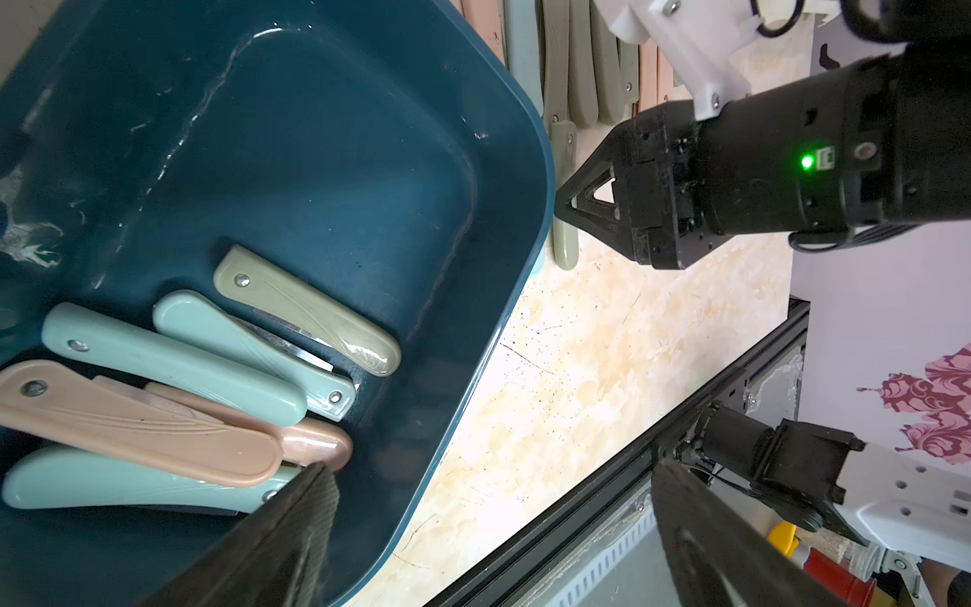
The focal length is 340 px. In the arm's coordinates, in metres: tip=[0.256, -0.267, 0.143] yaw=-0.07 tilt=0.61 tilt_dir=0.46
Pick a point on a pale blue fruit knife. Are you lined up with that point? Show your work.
Pale blue fruit knife: at (187, 317)
Going straight down, the gripper lands at: (382, 358)
Gap right in the picture ≈ -0.082 m
Gap up in the picture ≈ 0.033 m
Picture right, in the arm's axes = (cos(yaw), sin(yaw)) = (cos(-0.07), sin(-0.07)) = (0.998, -0.070)
Picture up, in the arm's axes = (-sin(yaw), cos(yaw)) = (0.070, 0.998)
Move = gap right × picture right + gap up × picture up = -0.082 × (0.998, -0.070) + 0.033 × (0.070, 0.998) = (-0.080, 0.039) m
Goal = tip + move = (0.256, -0.267) + (-0.080, 0.039) = (0.176, -0.228) m
Length of the move = √((-0.080)² + 0.039²) = 0.089 m
Lined up (within 0.02 m)? 0.089 ≥ 0.02, so no
